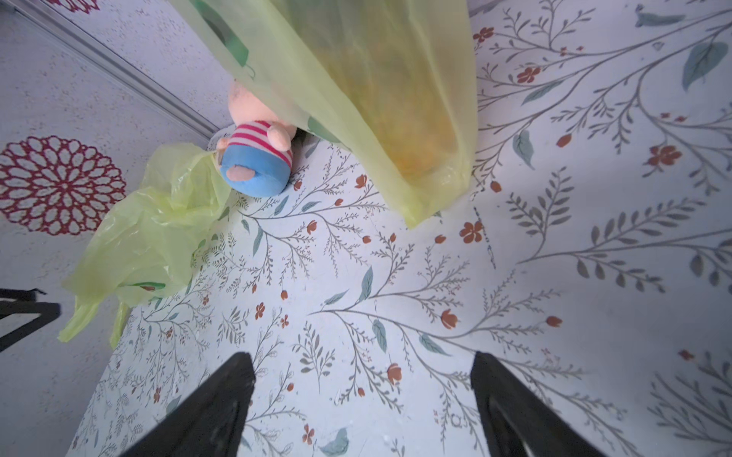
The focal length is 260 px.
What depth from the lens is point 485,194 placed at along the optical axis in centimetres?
19.4

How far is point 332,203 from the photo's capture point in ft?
0.947

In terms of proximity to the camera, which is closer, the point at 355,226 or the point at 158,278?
the point at 355,226

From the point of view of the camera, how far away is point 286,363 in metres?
0.241

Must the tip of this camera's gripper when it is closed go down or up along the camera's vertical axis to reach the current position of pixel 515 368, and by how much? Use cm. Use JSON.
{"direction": "down", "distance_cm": 2.7}

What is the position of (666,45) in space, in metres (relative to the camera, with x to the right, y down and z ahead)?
(0.195, -0.106, 0.164)

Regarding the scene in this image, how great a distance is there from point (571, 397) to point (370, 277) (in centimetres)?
14.3

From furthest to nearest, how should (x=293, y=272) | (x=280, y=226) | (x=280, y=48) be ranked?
1. (x=280, y=226)
2. (x=293, y=272)
3. (x=280, y=48)

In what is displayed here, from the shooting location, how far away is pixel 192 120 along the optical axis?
0.629 m

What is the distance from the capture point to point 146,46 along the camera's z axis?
475 mm

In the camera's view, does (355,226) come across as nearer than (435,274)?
No

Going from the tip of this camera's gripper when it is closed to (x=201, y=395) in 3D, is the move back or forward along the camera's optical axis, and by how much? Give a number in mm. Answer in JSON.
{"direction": "back", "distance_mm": 23}

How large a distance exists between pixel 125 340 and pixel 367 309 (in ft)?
1.725

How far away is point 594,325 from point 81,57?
0.831 m

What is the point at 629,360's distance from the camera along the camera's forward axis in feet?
0.409

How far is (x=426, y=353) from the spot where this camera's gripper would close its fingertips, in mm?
98

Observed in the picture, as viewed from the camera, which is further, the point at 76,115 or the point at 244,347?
the point at 76,115

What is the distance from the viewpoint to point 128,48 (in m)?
0.490

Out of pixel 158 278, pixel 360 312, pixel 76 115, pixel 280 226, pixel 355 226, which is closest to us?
pixel 360 312

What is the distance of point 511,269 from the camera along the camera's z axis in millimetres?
166

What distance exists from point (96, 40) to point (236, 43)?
62.6 cm

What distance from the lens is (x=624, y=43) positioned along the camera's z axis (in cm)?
17.9

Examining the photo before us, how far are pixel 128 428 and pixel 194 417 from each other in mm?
459

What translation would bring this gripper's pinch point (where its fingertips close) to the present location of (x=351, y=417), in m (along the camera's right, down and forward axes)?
(-0.009, 0.083, 0.095)

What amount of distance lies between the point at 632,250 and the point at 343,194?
226 mm

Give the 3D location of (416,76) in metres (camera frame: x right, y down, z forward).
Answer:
(0.028, -0.072, 0.135)

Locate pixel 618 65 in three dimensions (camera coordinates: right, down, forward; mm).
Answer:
(175, -102, 175)
